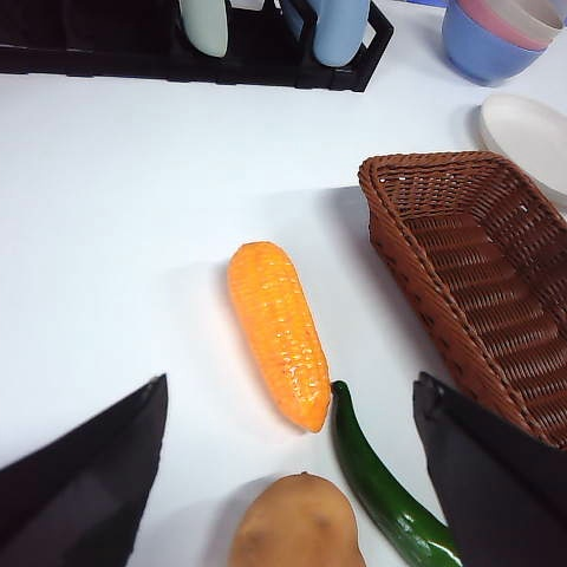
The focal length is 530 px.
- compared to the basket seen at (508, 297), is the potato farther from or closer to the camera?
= closer
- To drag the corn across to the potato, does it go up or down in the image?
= down
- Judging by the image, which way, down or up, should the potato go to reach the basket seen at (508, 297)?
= up
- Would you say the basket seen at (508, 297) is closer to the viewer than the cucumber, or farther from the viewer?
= farther
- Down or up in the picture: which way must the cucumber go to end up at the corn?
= up
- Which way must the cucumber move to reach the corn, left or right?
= left
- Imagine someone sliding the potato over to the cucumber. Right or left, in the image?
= right
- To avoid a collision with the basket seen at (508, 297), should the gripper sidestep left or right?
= left
